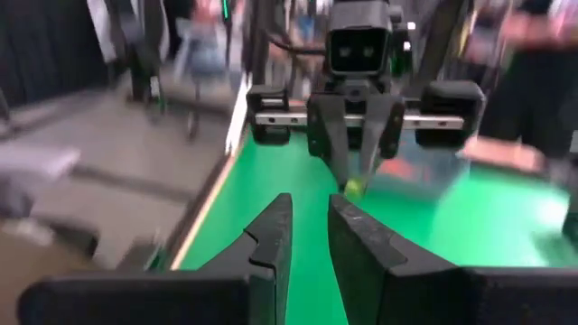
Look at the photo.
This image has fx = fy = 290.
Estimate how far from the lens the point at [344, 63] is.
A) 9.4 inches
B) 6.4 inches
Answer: A) 9.4 inches
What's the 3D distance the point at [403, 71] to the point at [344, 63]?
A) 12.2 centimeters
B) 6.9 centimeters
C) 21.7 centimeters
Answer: A) 12.2 centimeters
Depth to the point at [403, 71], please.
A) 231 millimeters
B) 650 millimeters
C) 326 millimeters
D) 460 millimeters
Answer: C) 326 millimeters
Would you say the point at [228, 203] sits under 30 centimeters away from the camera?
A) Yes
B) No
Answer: B) No
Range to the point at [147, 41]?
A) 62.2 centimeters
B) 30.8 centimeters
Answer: A) 62.2 centimeters
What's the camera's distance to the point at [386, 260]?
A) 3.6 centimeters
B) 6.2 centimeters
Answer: B) 6.2 centimeters
